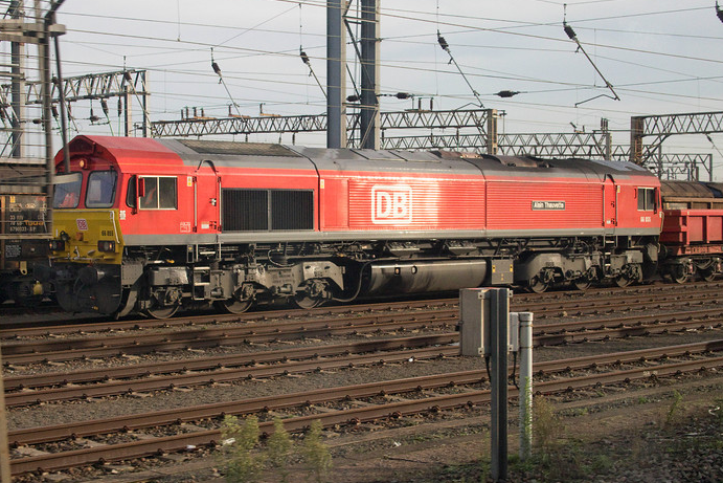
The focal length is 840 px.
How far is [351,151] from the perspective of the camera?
805 inches

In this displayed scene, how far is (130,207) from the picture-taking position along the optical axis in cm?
1613

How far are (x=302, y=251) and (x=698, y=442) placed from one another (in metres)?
11.6

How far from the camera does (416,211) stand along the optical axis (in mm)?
20438

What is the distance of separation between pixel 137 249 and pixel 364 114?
1617cm

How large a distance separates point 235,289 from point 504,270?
7.95 metres

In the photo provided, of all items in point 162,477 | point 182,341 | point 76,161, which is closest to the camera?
point 162,477

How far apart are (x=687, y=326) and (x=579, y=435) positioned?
29.6 ft

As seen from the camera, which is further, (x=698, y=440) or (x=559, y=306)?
(x=559, y=306)

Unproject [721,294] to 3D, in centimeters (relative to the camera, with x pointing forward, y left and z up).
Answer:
(2328, -999, -148)

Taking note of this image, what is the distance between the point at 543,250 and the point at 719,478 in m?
16.1

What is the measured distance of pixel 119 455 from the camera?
27.0 feet

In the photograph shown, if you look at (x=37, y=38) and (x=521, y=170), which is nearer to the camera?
(x=37, y=38)

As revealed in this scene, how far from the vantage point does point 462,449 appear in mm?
8574

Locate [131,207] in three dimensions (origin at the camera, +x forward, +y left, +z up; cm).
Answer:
(1615, 446, 65)

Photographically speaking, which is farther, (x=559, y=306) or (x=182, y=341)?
(x=559, y=306)

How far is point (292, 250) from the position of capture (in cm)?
1864

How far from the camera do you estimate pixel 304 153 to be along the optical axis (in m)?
19.2

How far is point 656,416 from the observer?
10.1 metres

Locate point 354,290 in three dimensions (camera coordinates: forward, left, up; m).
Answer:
(20.37, 0.18, -1.20)

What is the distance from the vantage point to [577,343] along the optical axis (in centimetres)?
1513

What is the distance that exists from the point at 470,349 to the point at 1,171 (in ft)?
13.5

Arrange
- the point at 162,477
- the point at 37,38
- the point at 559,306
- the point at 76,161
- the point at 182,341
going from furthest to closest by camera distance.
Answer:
the point at 559,306
the point at 76,161
the point at 182,341
the point at 162,477
the point at 37,38
